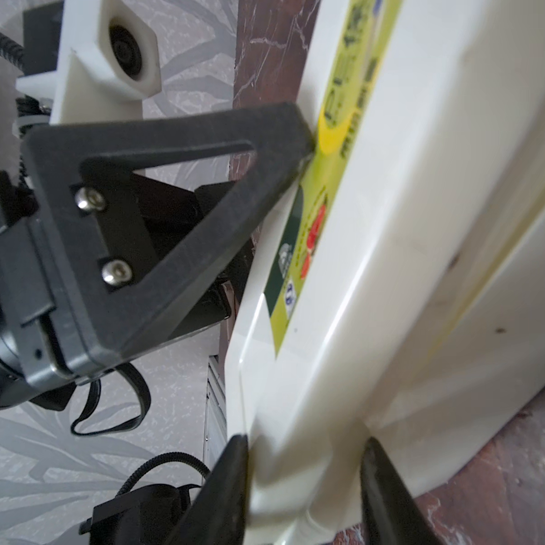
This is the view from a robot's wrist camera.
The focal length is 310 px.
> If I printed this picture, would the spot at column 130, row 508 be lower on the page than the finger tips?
yes
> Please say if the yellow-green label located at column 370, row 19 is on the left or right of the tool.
right
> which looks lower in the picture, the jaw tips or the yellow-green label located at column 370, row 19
the jaw tips
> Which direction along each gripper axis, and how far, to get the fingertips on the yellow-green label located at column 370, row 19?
right: 0.5 inches, up: 4.1 inches, forward: 0.6 inches
